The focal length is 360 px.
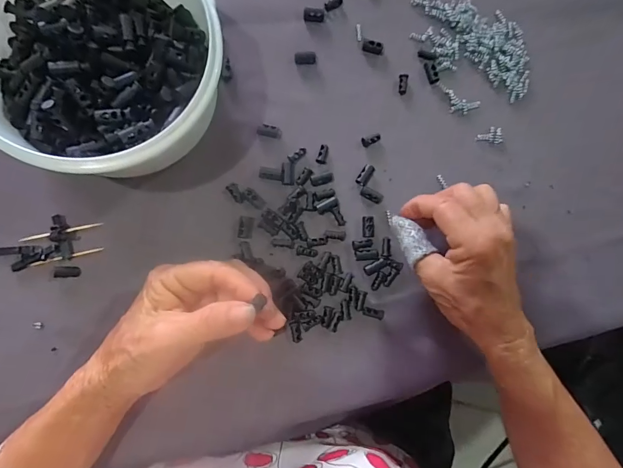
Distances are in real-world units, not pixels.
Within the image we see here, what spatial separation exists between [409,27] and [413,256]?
0.21 meters

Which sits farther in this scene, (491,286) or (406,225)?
(406,225)

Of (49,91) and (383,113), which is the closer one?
(49,91)

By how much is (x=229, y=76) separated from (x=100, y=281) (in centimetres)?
19.9

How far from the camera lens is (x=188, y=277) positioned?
24.1 cm

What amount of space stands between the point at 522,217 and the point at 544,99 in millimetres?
112

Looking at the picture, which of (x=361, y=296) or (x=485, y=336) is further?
(x=361, y=296)

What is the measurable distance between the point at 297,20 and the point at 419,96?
5.07 inches

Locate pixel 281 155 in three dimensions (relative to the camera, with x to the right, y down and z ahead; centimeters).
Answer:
(-2.6, -6.7, 31.0)

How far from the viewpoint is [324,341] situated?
0.30 m

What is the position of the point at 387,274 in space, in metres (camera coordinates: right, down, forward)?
(0.066, 0.035, 0.312)

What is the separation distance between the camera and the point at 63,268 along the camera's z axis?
0.28 meters

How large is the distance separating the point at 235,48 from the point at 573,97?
31.8 cm

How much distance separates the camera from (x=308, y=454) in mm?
291

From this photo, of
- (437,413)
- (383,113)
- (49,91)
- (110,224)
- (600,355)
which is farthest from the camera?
(600,355)

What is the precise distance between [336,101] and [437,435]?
391 mm

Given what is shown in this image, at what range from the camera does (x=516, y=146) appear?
0.34 metres

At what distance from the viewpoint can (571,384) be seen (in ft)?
1.59

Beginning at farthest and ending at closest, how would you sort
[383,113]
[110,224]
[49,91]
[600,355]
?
[600,355], [383,113], [110,224], [49,91]

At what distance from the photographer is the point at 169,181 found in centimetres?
30.1

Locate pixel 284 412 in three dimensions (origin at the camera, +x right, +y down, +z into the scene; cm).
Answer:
(-2.2, 14.5, 29.5)

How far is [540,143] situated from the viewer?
1.106ft

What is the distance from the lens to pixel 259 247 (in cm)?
30.3
